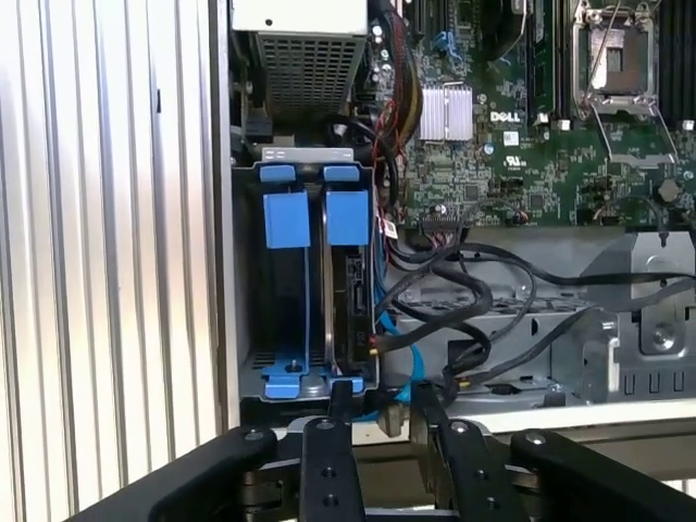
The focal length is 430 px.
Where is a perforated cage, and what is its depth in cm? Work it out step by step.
Position in the image: (310, 70)
Opposite edges: (267, 76), (354, 78)
Size in the image = √((354 − 267)² + (78 − 76)²) = 87 px
True size ≈ 5.0 cm
Distance from the camera = focal length × true size ÷ size in the image = 430 × 5.0 ÷ 87 = 24.7 cm
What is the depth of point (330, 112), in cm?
31.2
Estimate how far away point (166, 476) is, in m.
0.092
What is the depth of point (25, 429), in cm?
33.2
